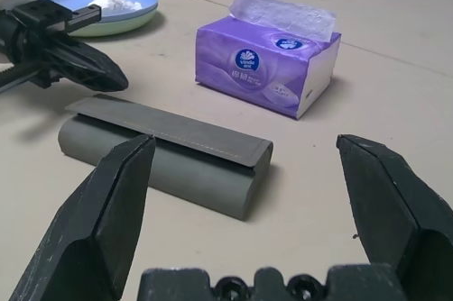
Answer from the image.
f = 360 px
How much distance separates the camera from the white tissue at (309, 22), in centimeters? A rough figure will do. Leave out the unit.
34
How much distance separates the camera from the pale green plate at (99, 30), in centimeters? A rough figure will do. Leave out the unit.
48
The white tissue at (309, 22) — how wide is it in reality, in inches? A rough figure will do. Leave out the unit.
1
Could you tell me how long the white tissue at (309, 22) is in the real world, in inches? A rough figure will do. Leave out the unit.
4
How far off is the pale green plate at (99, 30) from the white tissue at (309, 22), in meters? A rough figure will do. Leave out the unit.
0.28
